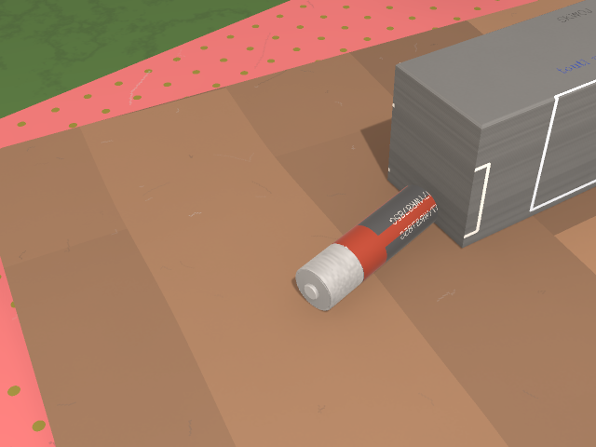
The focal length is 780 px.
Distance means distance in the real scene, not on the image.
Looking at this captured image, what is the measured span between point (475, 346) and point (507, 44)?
0.096 m

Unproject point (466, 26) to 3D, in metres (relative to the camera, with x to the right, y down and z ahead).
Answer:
(0.075, -0.088, 0.346)

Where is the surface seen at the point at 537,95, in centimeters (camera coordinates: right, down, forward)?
(6.8, -3.6, 21.9)

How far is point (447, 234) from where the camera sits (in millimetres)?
244

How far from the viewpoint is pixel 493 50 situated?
9.39 inches

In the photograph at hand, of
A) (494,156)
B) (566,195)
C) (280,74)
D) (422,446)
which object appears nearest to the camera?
(422,446)

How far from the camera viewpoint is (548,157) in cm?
23.5

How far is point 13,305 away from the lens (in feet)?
0.756

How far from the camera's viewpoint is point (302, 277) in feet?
0.719

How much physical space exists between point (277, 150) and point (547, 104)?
10.0 centimetres

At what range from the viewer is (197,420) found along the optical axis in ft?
0.642

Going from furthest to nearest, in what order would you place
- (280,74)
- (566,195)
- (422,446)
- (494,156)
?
(280,74) → (566,195) → (494,156) → (422,446)

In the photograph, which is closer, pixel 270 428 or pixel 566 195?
pixel 270 428

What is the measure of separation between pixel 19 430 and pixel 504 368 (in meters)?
0.127

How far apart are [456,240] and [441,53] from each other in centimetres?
5.8

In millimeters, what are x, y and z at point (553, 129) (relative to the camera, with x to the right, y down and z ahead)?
(75, -27, 227)

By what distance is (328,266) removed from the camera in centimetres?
21.5

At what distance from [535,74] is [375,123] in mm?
76

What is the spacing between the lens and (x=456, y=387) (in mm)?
201

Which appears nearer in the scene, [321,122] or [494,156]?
[494,156]

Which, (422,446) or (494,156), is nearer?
(422,446)

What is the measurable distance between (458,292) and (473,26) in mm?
164

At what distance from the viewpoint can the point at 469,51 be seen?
9.39 inches
